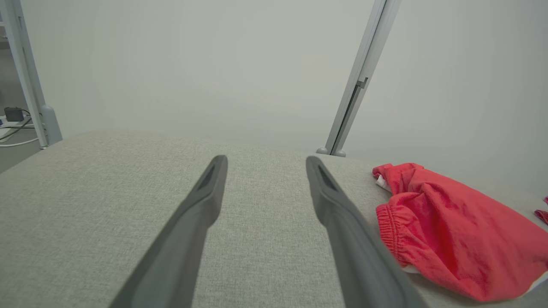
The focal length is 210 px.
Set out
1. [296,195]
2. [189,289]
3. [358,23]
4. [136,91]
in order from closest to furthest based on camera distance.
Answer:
[189,289] → [296,195] → [358,23] → [136,91]

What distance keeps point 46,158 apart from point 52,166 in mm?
37

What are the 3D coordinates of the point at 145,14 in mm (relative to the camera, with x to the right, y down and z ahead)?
(-353, -366, 565)

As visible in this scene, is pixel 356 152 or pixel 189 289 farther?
pixel 356 152

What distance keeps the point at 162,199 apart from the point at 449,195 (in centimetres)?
33.7

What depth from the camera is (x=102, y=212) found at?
0.22 m

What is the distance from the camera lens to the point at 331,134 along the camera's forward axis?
74.0 centimetres

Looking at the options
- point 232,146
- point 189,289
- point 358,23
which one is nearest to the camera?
point 189,289

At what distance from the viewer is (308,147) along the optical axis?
758 millimetres

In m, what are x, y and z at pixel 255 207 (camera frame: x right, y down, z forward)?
(-0.023, 0.077, 0.268)

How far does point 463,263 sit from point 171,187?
33.2 centimetres

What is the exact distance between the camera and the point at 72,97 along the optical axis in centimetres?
68.1

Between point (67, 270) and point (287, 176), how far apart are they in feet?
0.88

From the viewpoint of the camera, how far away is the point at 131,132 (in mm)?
408

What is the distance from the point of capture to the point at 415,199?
0.807 ft

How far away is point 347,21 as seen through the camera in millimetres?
579

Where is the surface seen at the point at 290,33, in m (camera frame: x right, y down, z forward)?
(0.048, -0.321, 0.592)

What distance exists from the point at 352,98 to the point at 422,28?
0.27 m

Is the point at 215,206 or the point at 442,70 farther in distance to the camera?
the point at 442,70

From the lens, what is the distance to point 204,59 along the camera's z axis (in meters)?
0.62

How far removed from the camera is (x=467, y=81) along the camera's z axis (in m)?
0.65

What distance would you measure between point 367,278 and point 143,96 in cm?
79.2
